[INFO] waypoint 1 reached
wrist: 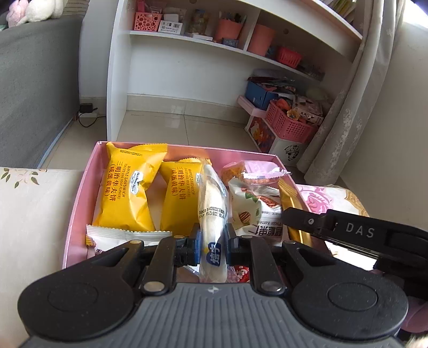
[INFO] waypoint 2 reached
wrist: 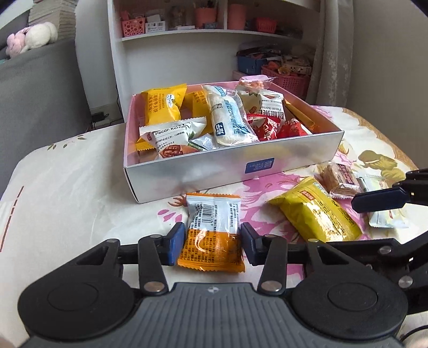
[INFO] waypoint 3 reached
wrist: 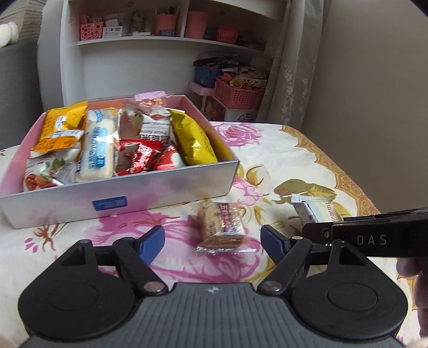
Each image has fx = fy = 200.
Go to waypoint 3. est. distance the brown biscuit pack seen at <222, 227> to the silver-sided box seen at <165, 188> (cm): 6
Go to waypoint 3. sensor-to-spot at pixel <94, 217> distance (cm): 16
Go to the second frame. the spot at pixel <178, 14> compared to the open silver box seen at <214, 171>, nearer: open silver box seen at <214, 171>
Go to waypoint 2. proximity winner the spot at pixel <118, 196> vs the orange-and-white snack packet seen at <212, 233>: orange-and-white snack packet seen at <212, 233>
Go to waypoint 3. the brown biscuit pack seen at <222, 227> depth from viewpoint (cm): 16
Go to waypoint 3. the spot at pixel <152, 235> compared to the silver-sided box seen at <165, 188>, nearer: spot at pixel <152, 235>
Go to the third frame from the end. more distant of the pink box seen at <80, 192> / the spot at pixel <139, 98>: spot at pixel <139, 98>
